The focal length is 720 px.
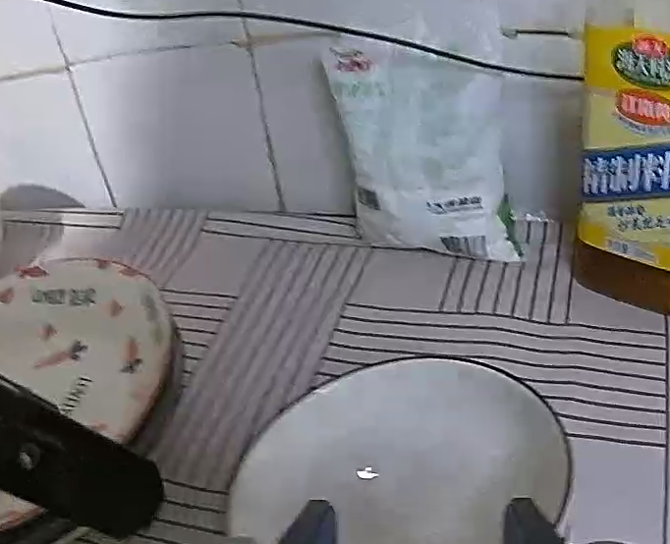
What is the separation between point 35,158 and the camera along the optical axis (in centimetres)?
58.9

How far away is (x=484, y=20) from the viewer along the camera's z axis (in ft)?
1.269

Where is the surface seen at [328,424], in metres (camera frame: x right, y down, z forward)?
(-0.003, 0.059, 0.280)

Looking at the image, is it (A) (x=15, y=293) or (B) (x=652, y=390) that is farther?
(A) (x=15, y=293)

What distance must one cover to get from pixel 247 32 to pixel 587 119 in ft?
0.755

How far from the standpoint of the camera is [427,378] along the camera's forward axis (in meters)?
0.279

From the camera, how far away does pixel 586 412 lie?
13.76 inches

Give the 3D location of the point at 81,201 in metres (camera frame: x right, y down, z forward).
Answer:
(-0.220, -0.064, 0.606)

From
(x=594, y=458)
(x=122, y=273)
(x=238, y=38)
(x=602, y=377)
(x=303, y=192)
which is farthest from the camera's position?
(x=303, y=192)

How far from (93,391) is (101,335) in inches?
1.75

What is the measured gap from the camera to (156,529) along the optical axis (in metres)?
0.339

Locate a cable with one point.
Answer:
(231, 15)

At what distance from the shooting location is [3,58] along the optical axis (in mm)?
531

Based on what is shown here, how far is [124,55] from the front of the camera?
0.501 metres

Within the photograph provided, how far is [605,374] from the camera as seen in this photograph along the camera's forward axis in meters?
0.367

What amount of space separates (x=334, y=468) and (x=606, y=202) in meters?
0.213

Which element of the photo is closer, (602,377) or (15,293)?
(602,377)

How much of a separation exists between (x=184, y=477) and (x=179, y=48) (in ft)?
0.953
